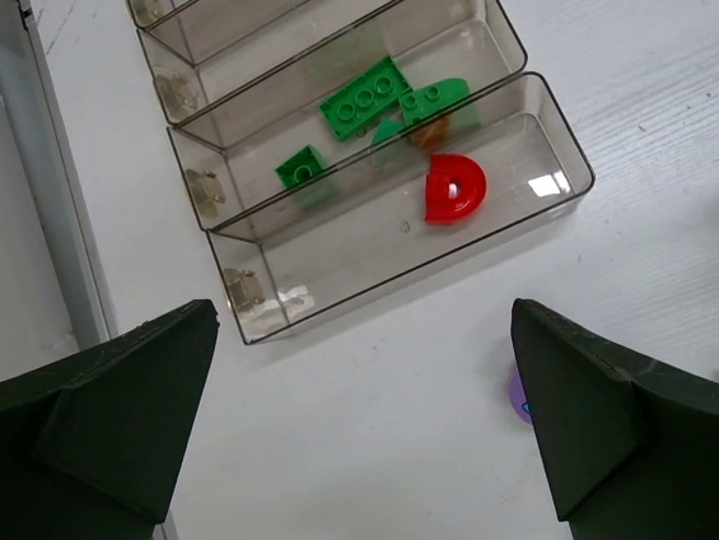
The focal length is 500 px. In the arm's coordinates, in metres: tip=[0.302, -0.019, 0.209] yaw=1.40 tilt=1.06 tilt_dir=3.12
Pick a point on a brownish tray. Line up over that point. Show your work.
Brownish tray: pixel (565, 133)
Spot straight below the gripper: (449, 320)
Gap right in the picture ≈ 0.077 m
Gap up in the picture ≈ 0.104 m
Picture right, in the arm's axes = (cos(yaw), sin(yaw)) = (cos(1.40), sin(1.40)) = (0.170, 0.985)
Picture up, in the arm's axes = (-sin(yaw), cos(yaw)) = (-0.985, 0.170)
Move = gap right * picture right + gap up * picture up = 0.077 * (0.170, 0.985) + 0.104 * (-0.985, 0.170) = (-0.089, 0.094) m
Goal = tip + move = (0.302, -0.019) + (-0.089, 0.094) = (0.213, 0.075) m
Distance to move = sqrt((-0.089)^2 + 0.094^2) = 0.129 m
Lined up before the move (within 0.02 m)? 0.129 >= 0.02, so no
